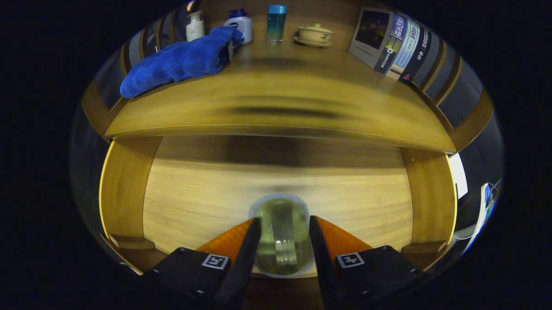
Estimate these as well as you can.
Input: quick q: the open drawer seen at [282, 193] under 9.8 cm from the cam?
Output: no
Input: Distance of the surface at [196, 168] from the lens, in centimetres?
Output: Somewhere near 20.4 cm.
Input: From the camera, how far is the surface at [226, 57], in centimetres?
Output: 14.2 cm, roughly.
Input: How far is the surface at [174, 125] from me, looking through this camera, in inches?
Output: It's about 4.2 in away.
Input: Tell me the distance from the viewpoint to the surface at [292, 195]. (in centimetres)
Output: Somewhere near 18.9 cm.
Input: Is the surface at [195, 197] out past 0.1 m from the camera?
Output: yes
